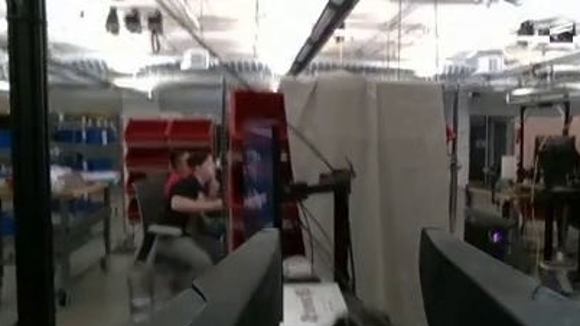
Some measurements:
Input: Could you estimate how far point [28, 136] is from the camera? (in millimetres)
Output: It's 616mm away.
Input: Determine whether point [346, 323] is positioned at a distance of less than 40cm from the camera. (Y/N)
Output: N
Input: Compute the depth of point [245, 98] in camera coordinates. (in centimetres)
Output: The depth is 248.4cm.
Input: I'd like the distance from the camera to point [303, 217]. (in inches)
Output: 86.8in, roughly.
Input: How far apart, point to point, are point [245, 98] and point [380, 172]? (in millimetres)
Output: Looks like 806mm.
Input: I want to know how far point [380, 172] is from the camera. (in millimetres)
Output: It's 2356mm away.
